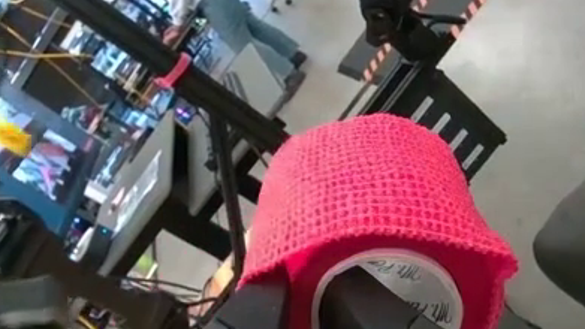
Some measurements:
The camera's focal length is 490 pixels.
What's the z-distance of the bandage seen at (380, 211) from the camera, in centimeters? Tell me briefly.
Looking through the camera, the bandage seen at (380, 211) is about 9 centimeters away.

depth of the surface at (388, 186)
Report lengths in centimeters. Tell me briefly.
The z-distance from the camera to the surface at (388, 186) is 10 centimeters.

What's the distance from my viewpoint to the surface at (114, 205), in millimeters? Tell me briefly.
From where the picture was taken, the surface at (114, 205) is about 1448 millimeters away.

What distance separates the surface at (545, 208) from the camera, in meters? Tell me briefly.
The estimated depth of the surface at (545, 208) from the camera is 1.50 meters.

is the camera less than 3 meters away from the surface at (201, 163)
yes

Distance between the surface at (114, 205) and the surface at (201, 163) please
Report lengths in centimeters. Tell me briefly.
The distance of the surface at (114, 205) from the surface at (201, 163) is about 40 centimeters.

